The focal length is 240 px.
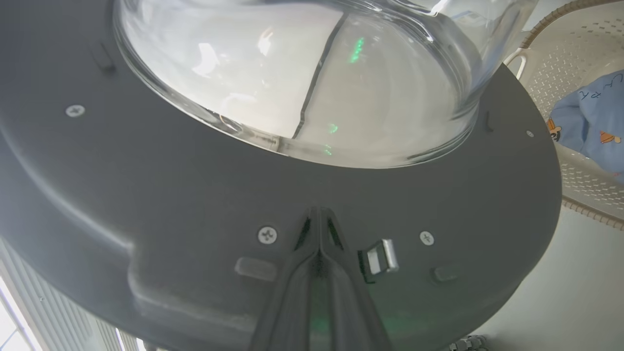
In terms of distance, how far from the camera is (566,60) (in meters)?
0.33

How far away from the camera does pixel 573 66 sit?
1.095 ft

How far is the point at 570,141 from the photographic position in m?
0.34

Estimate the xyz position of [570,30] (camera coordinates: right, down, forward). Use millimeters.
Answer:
(340, -189, 292)

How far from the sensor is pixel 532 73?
0.35 meters

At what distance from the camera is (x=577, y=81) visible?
1.129 ft

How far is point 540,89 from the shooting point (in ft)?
1.18

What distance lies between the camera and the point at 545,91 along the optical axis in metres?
0.36

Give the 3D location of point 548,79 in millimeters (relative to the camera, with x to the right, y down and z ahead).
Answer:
(364, -145, 352)

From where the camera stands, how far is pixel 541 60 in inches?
13.27
